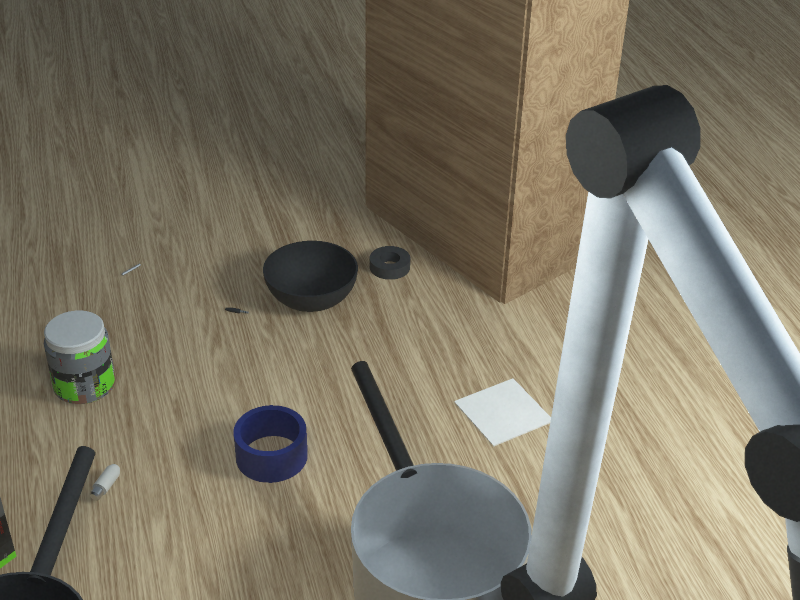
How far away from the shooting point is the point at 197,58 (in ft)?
8.07

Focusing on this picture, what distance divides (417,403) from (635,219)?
31.31 inches

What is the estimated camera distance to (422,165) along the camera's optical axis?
6.099 feet

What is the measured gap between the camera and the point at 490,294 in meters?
1.85

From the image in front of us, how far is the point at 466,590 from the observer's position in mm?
1399

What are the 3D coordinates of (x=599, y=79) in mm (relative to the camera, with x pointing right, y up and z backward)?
(283, 313, -1705)

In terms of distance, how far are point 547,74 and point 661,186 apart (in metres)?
0.80

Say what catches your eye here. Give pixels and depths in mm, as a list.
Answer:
- plug (105, 481): 1506 mm
- pot (432, 524): 1464 mm

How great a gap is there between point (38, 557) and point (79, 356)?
0.35 metres

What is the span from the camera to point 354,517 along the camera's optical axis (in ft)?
4.39

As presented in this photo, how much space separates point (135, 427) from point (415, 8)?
0.71m

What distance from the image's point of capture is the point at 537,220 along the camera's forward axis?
5.838 feet

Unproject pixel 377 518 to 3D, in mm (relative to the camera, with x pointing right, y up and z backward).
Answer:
(-26, -257, -1412)

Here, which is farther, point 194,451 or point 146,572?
point 194,451

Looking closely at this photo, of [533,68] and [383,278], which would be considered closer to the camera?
[533,68]

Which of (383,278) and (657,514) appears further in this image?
(383,278)

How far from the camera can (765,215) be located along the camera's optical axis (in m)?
2.04

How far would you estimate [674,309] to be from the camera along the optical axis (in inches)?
72.09
